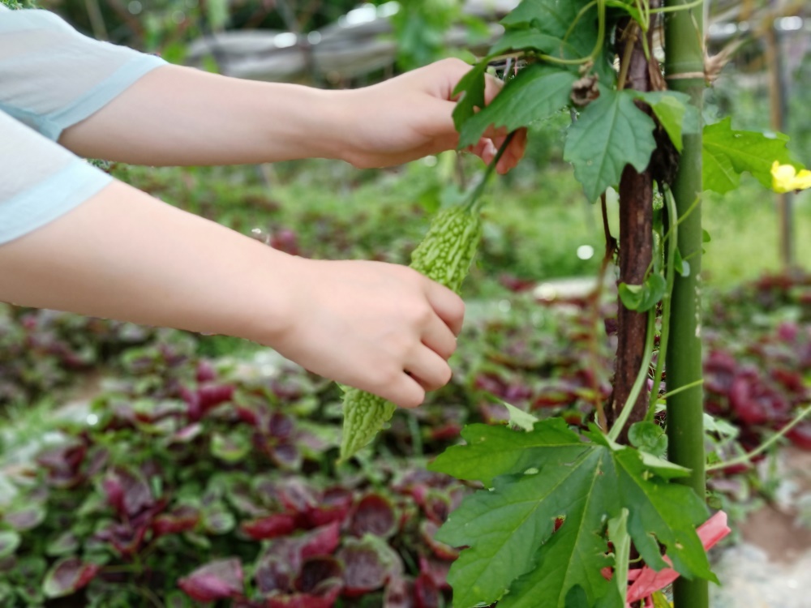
Operator: Tell me how long the bitter gourd is, end to end. Measure in centimeters.
Robot: 22.3 centimetres.
Operator: The bitter gourd width, in centimeters?
Robot: 4.2 centimetres.
Operator: which one is more distant the red amaranth leaf at 214,580 or the green leaf at 508,451
Robot: The red amaranth leaf.
Operator: How far away from the viewer does the bitter gourd sit, in centimeters?
Robot: 86.3 centimetres.
